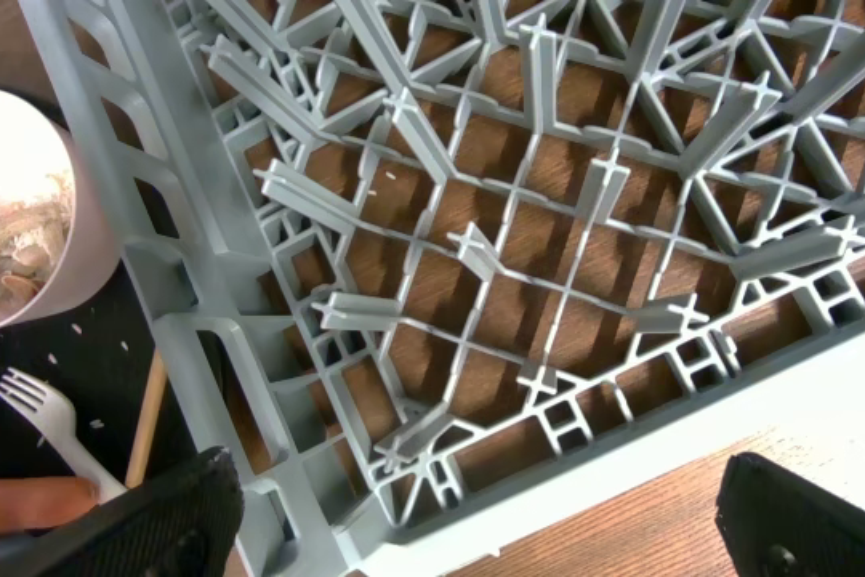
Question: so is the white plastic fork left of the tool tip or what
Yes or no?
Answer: Yes.

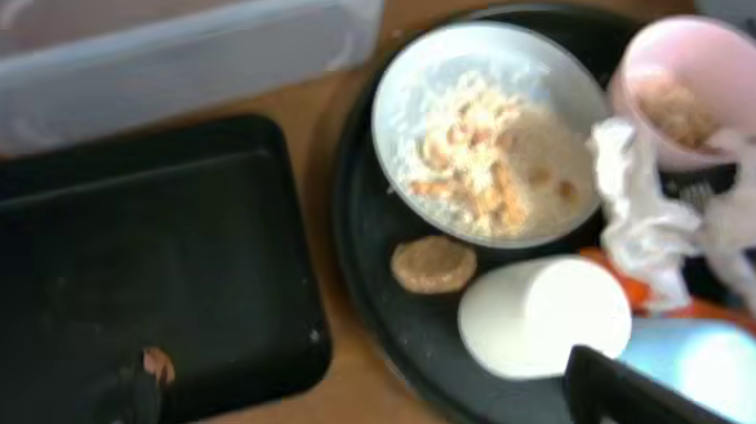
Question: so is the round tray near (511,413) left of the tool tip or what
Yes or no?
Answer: No.

